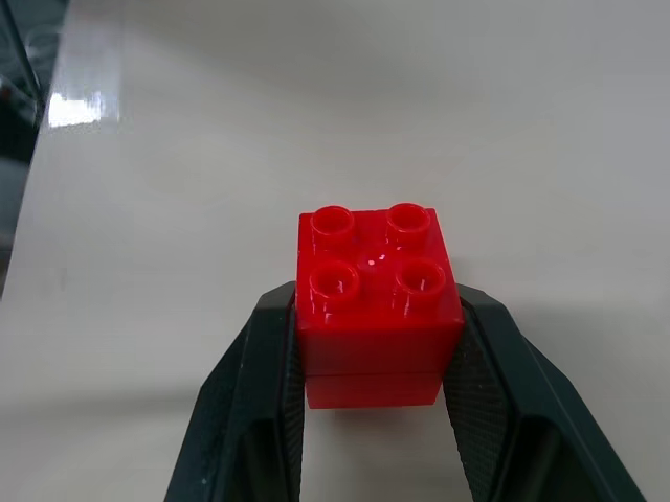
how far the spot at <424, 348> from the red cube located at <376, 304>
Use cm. 1.3 cm
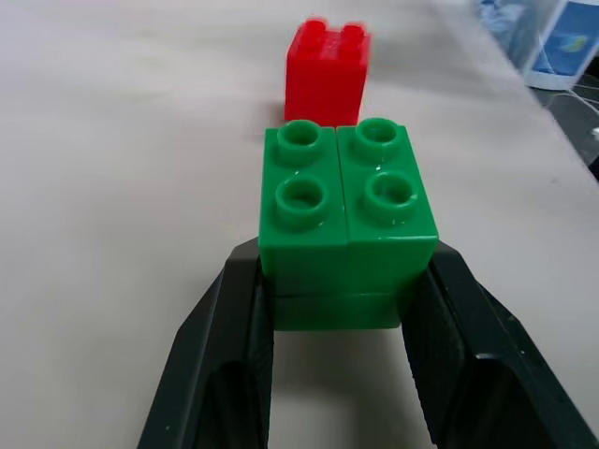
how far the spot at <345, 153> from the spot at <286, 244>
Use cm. 2.7 cm
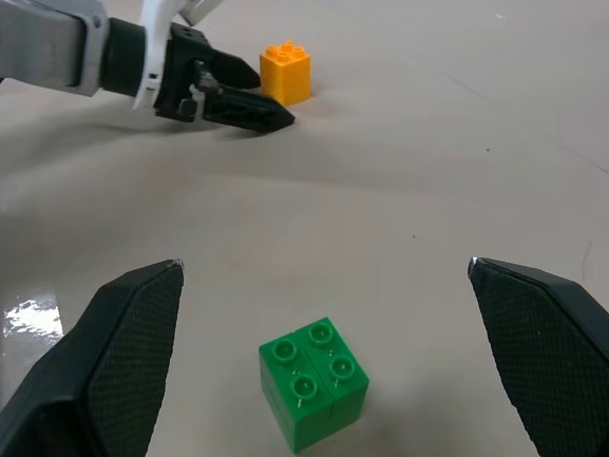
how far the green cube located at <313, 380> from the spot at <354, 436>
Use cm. 3.7 cm
